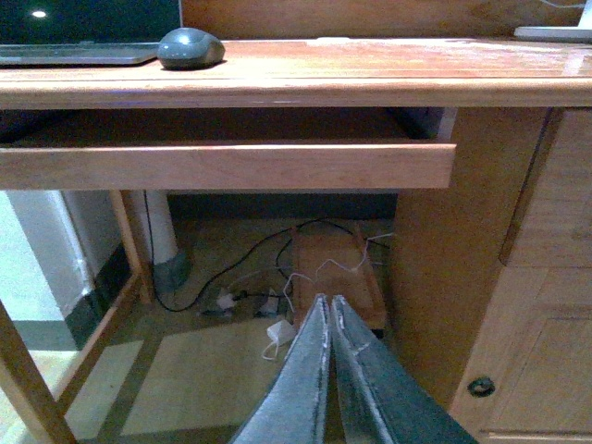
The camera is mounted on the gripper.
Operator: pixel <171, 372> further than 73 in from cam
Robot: No
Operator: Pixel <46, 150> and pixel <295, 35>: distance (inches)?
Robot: 23.6 in
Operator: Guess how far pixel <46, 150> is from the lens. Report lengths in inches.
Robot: 14.0 in
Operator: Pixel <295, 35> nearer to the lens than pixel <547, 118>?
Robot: No
